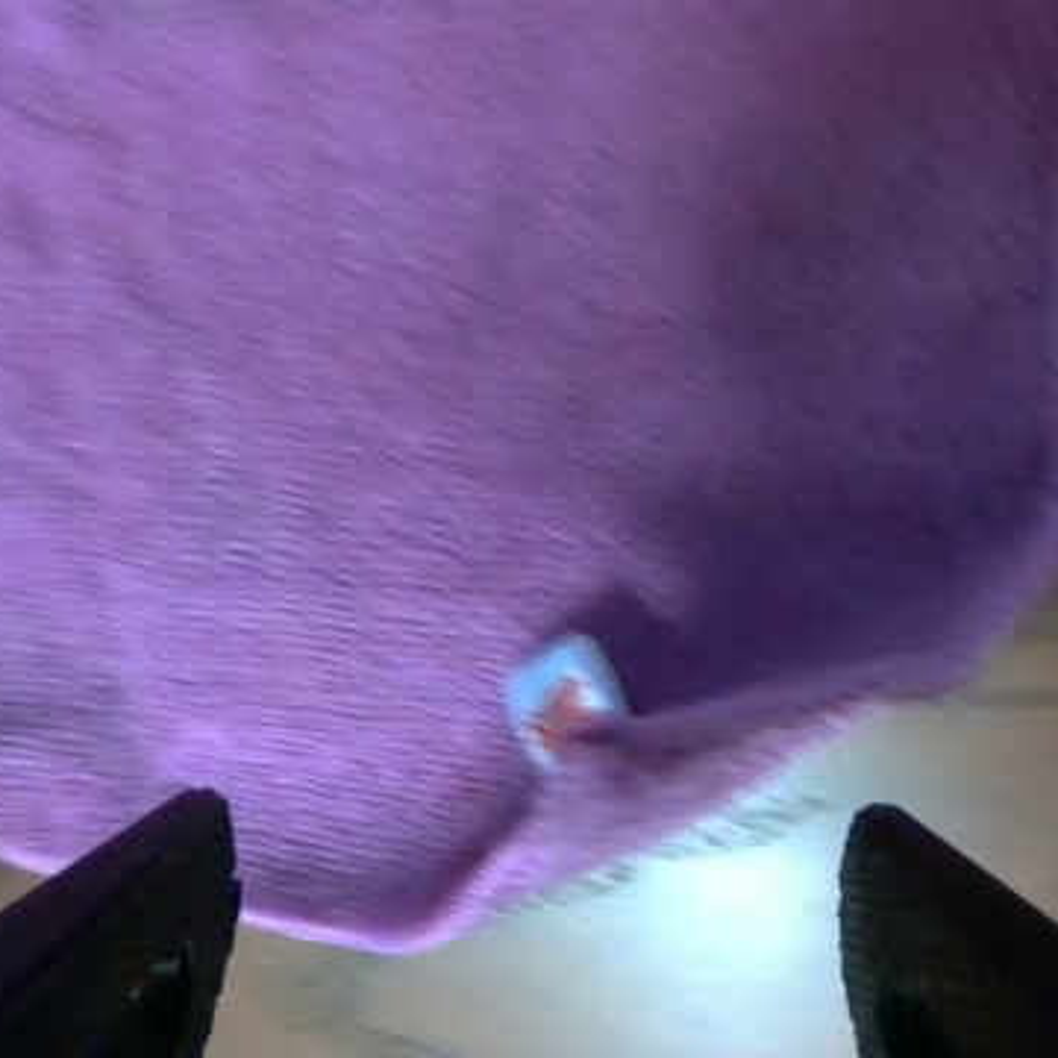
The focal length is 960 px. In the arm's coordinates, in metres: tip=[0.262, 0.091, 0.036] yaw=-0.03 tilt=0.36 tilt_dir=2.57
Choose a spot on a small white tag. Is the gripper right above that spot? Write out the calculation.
Small white tag: at (565, 703)
Where the gripper would land: (633, 697)
Offset right in the picture: about -0.010 m
Offset up in the picture: about -0.002 m
Picture right, in the arm's axes = (cos(yaw), sin(yaw)) = (cos(-0.03), sin(-0.03)) = (1.000, -0.030)
Picture up, in the arm's axes = (-sin(yaw), cos(yaw)) = (0.030, 1.000)
Move = offset right * picture right + offset up * picture up = -0.010 * (1.000, -0.030) + (-0.002) * (0.030, 1.000) = (-0.010, -0.002) m
Goal = tip + move = (0.262, 0.091) + (-0.010, -0.002) = (0.252, 0.089) m
Distance to move = sqrt((-0.010)^2 + (-0.002)^2) = 0.010 m
Lined up (within 0.02 m)? 0.010 < 0.02, so yes
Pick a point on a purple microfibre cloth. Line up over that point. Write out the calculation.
Purple microfibre cloth: at (239, 354)
Where the gripper would land: (633, 697)
Offset right in the picture: about -0.064 m
Offset up in the picture: about 0.046 m
Picture right, in the arm's axes = (cos(yaw), sin(yaw)) = (cos(-0.03), sin(-0.03)) = (1.000, -0.030)
Picture up, in the arm's axes = (-sin(yaw), cos(yaw)) = (0.030, 1.000)
Move = offset right * picture right + offset up * picture up = -0.064 * (1.000, -0.030) + 0.046 * (0.030, 1.000) = (-0.063, 0.048) m
Goal = tip + move = (0.262, 0.091) + (-0.063, 0.048) = (0.199, 0.139) m
Distance to move = sqrt((-0.063)^2 + 0.048^2) = 0.079 m
Lined up before the move (within 0.02 m)? 0.079 >= 0.02, so no
